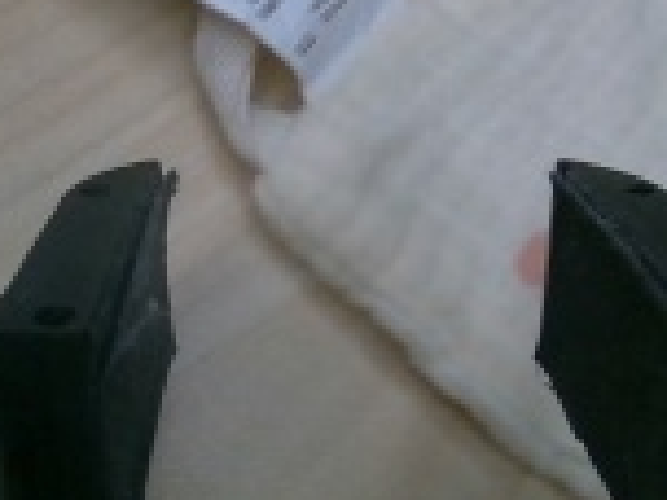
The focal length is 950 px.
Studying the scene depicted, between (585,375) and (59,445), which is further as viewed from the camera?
(585,375)

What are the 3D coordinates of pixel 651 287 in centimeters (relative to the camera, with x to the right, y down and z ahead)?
(2.5, 0.3, 7.8)

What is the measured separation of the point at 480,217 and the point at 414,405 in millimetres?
31

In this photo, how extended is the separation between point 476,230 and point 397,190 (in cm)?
1.3

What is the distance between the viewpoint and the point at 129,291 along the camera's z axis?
0.080 meters

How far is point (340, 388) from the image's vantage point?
12.5 cm

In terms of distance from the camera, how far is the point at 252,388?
12.2 cm

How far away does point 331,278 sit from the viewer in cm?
13.1

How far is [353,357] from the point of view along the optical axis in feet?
0.418

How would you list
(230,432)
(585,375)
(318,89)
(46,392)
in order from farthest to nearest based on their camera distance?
1. (318,89)
2. (230,432)
3. (585,375)
4. (46,392)

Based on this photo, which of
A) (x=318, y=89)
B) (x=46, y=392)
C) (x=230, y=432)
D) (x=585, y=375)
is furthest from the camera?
(x=318, y=89)

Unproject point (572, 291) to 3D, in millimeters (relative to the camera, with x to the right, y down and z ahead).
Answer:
(23, 4, 93)

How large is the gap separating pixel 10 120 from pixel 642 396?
0.090 metres

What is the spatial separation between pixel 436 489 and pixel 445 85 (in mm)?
62

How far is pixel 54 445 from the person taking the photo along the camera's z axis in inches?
2.78

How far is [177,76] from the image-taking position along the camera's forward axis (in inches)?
5.45

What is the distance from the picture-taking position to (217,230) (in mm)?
130

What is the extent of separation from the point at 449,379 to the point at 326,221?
0.027 meters

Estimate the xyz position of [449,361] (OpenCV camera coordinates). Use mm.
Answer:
(15, 15, 130)

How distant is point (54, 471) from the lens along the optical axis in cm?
7.1

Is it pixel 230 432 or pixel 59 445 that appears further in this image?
pixel 230 432

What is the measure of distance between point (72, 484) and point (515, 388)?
0.243ft
